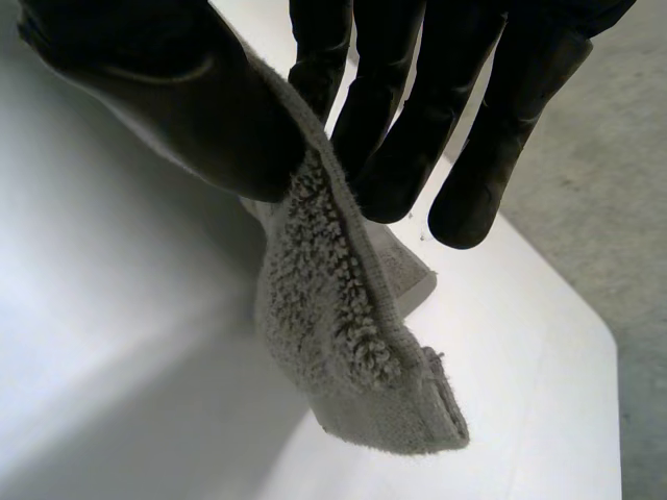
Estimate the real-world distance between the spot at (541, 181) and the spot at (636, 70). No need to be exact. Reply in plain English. Roughly 19cm in a straight line.
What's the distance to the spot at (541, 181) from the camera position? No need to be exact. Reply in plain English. Roughly 66cm.
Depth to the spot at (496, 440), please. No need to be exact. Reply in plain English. Looks like 38cm.
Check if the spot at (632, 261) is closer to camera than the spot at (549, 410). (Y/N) N.
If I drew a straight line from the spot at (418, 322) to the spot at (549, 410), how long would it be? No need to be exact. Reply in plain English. Roughly 19cm in a straight line.
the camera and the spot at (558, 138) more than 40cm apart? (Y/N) Y.
